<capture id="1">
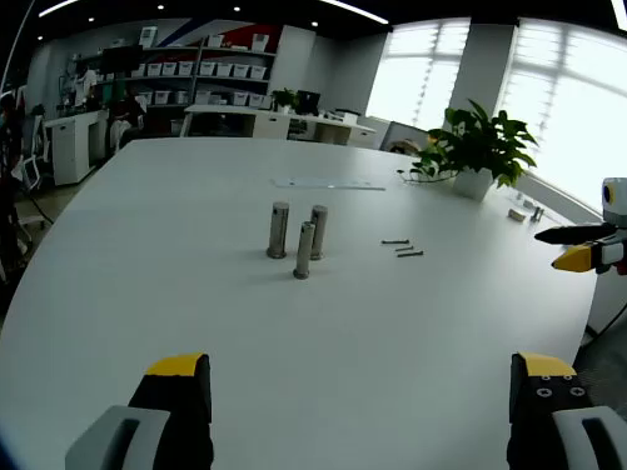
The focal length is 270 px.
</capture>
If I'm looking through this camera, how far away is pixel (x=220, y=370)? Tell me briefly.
About 17.8 centimeters.

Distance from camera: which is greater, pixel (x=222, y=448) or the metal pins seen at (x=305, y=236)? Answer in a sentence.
The metal pins seen at (x=305, y=236) are further away.

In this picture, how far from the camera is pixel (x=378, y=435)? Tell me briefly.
14.6 centimeters or so.

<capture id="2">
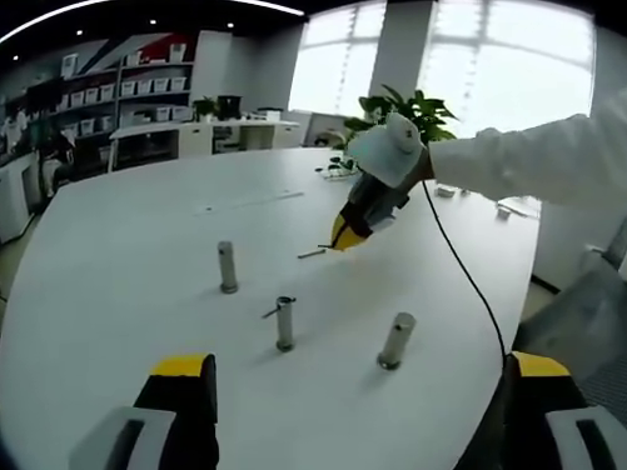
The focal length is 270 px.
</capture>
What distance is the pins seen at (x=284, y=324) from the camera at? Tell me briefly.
24.2 centimeters.

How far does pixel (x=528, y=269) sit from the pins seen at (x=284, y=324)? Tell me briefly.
Somewhere around 55.1 centimeters.

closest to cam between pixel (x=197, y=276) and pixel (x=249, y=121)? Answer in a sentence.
Pixel (x=197, y=276) is closest.

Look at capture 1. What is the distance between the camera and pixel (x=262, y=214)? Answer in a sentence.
It's about 41.5 centimeters away.

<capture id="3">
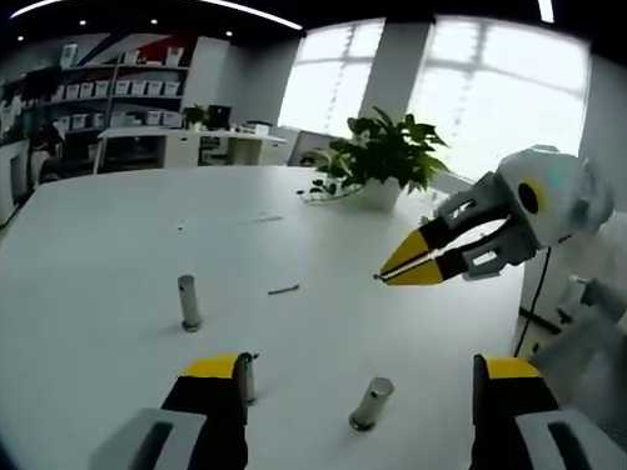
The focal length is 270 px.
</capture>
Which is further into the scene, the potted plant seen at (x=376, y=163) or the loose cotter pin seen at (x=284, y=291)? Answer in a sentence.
The potted plant is farther.

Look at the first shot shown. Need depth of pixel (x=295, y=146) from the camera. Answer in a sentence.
The depth is 91.1 centimeters.

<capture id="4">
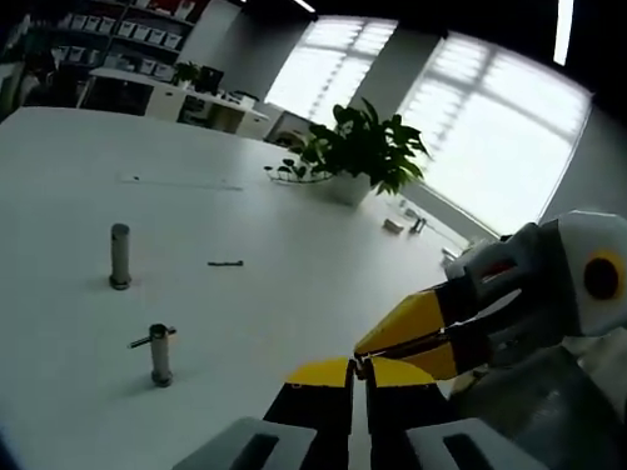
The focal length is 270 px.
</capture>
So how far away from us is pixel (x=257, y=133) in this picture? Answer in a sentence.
That's 318.5 centimeters.

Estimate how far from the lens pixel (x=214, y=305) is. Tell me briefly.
27.3 centimeters from the camera.

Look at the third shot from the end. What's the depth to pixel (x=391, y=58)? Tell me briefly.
Approximately 246.1 centimeters.

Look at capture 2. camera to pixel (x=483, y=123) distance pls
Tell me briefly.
Approximately 194.3 centimeters.

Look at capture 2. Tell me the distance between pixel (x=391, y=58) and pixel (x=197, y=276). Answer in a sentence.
I'd say 314.1 centimeters.

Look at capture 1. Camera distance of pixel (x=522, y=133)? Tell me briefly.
65.0 centimeters from the camera.

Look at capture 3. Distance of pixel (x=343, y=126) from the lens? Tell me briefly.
Close to 322.5 centimeters.

